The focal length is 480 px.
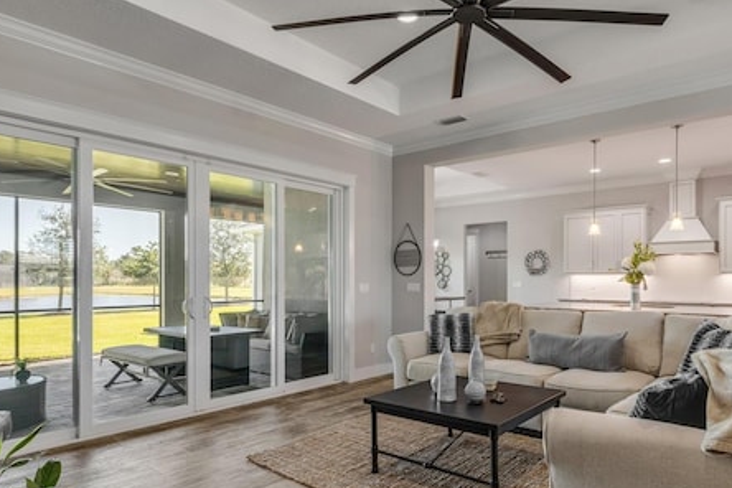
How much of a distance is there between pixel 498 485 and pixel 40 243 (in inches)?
143

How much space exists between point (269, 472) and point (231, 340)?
6.58ft

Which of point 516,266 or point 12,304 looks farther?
point 516,266

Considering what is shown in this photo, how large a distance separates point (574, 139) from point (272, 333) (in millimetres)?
3622

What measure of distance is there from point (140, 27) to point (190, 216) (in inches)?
66.3

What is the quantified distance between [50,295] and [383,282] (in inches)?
133

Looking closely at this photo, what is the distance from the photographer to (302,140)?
5351mm

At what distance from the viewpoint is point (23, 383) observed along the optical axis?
3.78 m

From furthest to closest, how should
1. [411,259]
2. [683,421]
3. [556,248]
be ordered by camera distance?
[556,248] > [411,259] > [683,421]

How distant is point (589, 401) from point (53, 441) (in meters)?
3.90

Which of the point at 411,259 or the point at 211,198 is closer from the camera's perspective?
the point at 211,198

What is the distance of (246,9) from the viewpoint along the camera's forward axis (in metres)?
3.64

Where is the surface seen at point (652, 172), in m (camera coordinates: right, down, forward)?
(4.34, -1.09, 6.96)

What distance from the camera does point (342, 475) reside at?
2.94 m

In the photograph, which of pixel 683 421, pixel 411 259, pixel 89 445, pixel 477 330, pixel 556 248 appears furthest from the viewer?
pixel 556 248

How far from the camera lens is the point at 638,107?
4.11m

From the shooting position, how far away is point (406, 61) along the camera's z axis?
4.33 m

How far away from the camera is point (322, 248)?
18.8ft

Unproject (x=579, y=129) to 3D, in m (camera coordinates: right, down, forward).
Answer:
(2.04, -1.08, 4.48)

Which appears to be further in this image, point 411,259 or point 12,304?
point 411,259

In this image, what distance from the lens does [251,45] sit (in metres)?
3.72

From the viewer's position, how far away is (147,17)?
326 cm

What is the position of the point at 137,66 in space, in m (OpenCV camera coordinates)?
(-1.65, -1.28, 3.91)
